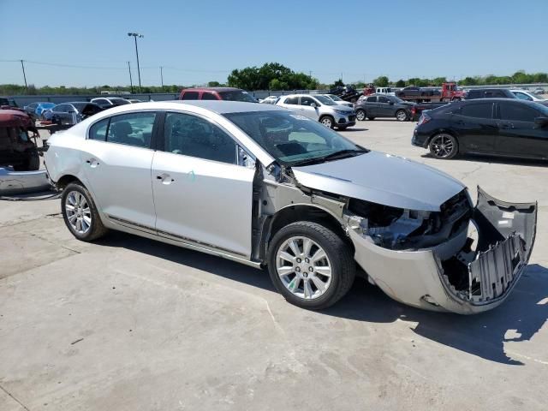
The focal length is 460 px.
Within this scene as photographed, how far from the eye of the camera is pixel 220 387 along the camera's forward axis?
113 inches

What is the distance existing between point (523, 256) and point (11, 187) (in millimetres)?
7832

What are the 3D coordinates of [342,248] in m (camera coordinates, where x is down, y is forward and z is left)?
(0.33, 3.51, -0.52)

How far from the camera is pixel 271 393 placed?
2.82 meters

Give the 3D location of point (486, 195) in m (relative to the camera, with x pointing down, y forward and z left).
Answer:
(-0.10, 4.60, -2.13)

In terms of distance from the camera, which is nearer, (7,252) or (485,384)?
(485,384)

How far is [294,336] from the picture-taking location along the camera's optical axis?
136 inches

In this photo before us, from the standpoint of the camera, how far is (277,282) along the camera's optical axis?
12.8ft

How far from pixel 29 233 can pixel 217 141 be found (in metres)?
3.38

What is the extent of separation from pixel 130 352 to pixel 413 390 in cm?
193

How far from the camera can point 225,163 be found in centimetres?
408

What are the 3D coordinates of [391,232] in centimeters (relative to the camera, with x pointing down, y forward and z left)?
(21, 354, -91)

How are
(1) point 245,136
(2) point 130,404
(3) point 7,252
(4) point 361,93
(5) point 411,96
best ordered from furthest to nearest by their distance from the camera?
(4) point 361,93 → (5) point 411,96 → (3) point 7,252 → (1) point 245,136 → (2) point 130,404

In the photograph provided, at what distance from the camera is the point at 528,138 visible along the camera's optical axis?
33.0 feet

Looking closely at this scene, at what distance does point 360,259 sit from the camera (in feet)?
11.3

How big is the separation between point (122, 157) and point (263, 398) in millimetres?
3010

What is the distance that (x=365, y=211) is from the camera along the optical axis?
3.62m

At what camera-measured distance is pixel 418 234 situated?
359 cm

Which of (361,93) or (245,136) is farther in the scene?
(361,93)

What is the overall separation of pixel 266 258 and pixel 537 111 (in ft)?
28.6

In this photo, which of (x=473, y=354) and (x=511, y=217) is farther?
(x=511, y=217)

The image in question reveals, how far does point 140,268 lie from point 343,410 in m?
2.81

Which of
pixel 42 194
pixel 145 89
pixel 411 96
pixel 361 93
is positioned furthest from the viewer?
pixel 145 89
